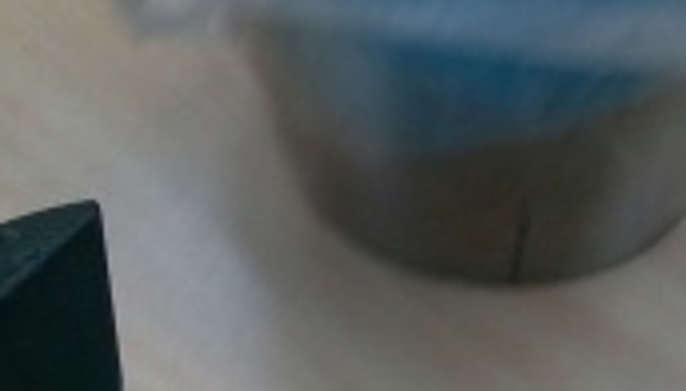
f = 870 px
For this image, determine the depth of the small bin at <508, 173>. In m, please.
0.199 metres
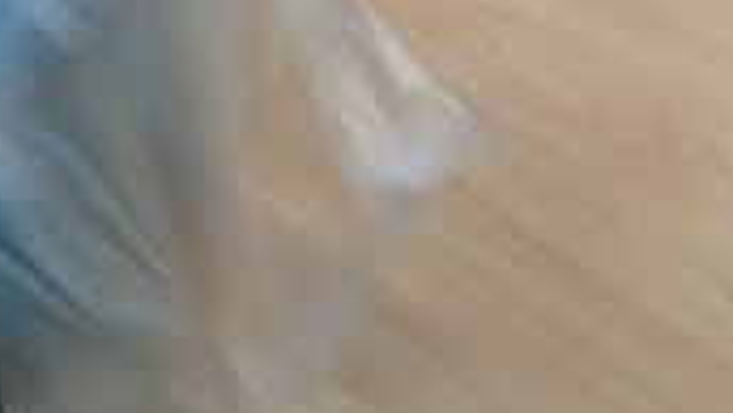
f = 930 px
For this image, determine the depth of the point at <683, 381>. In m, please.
0.274 metres
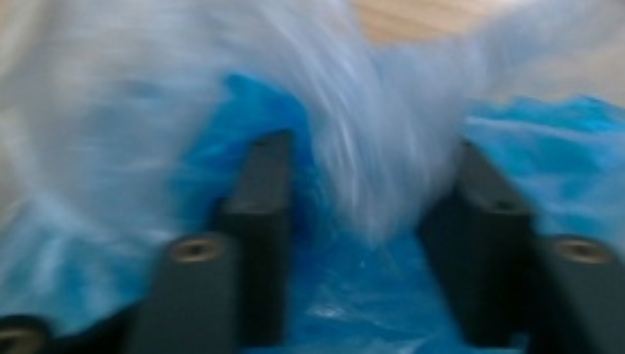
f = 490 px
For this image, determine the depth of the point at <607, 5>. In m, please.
0.223 metres
